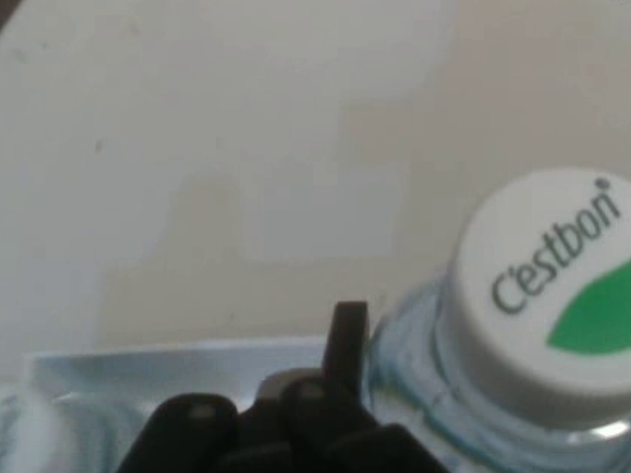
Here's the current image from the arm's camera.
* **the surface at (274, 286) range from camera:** 44.4 centimetres
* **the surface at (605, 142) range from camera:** 46.3 centimetres
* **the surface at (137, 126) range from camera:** 48.4 centimetres
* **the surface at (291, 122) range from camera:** 47.9 centimetres
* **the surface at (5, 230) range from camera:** 46.6 centimetres
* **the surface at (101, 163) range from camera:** 47.7 centimetres
